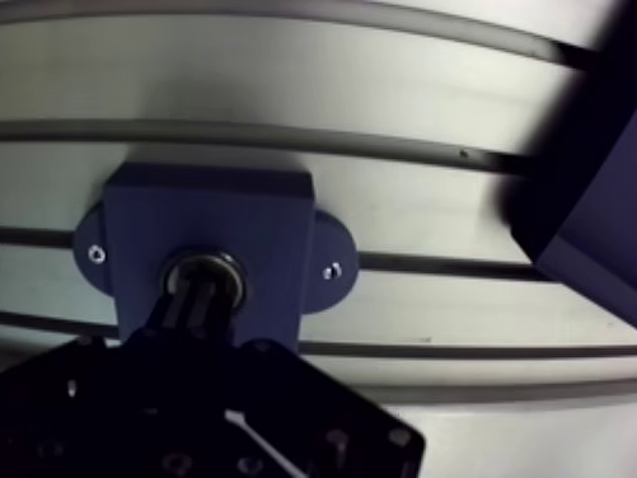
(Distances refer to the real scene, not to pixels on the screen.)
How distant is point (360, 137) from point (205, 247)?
0.073m

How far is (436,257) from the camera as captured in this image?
0.708 feet

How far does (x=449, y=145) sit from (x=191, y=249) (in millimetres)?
110

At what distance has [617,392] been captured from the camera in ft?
0.836

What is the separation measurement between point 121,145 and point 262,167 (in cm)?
5.6

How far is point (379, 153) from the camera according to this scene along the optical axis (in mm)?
189

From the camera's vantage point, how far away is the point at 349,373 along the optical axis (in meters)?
0.238

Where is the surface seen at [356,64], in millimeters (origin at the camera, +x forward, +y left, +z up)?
(167, -14, 63)

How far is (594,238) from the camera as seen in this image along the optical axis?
0.200 m

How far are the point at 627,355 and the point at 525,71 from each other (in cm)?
19.2

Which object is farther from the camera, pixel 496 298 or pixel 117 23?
pixel 496 298

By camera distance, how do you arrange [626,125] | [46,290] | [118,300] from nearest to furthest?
1. [626,125]
2. [118,300]
3. [46,290]

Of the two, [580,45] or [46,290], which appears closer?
[580,45]

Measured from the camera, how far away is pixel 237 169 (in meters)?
0.180

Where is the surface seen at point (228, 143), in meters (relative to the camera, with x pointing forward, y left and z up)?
(0.182, 0.034, 0.037)

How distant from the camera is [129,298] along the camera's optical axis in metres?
0.178

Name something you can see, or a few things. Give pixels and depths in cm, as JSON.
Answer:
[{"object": "tray", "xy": [614, 216], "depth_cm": 19.5}, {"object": "bearing", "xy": [202, 262], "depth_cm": 16.9}]

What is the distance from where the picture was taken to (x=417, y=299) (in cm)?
21.7
